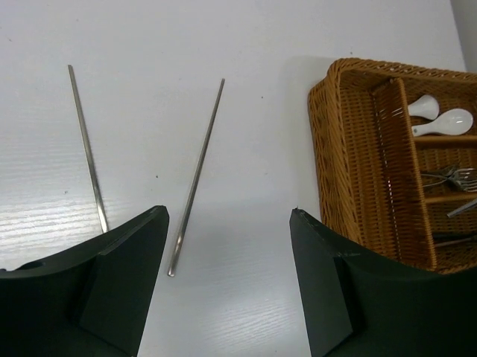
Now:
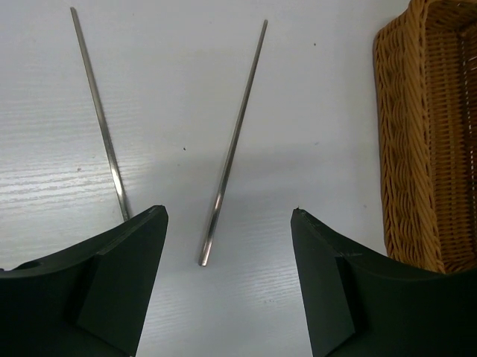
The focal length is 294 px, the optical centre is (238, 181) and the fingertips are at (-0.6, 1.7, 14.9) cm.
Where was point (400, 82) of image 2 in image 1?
[327, 127]
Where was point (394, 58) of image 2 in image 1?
[321, 109]
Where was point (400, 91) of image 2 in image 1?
[327, 133]
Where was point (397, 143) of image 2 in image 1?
[329, 173]
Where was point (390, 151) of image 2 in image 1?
[325, 180]
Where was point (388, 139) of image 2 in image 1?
[322, 170]
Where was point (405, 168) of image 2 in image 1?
[335, 192]
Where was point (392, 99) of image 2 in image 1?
[323, 139]
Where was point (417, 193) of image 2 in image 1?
[343, 210]
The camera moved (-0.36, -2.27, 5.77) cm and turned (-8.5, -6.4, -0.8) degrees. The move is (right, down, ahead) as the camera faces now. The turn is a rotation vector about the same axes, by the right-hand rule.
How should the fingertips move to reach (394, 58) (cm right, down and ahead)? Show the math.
In image 1: (321, 109)
Lens distortion: small, but there's too little parallax to triangulate reliably
Depth by eye ≈ 27.7 cm
Right of the camera ≈ 14.9 cm
Down from the camera ≈ -11.8 cm
Offset = (right, down, depth) - fingertips = (14.9, -11.8, 27.7) - (-0.6, 1.7, 14.9) = (15.5, -13.5, 12.8) cm
Between the fingers? no
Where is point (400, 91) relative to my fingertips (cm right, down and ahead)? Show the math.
In image 1: (327, 133)
Lens distortion: small
With the camera's turn undone = (327, 133) rotated by (8.5, 6.4, 0.8) degrees = (369, 85)
Parallax in x = 369 - 400 = -31 px
Pixels from centre = 369 - 238 = 131 px
Depth = (focal length * move right - pixels from centre * move ahead) / parallax = (294 * (-0.36) - 131 * 5.77) / (-31) = (-105.84 - 755.87) / (-31) = -861.71 / (-31) = 27.8 cm
Right of the camera ≈ 15.5 cm
Down from the camera ≈ -8.6 cm
Offset = (right, down, depth) - fingertips = (15.5, -8.6, 27.8) - (-0.6, 1.7, 14.9) = (16.1, -10.3, 12.9) cm
Between the fingers? no
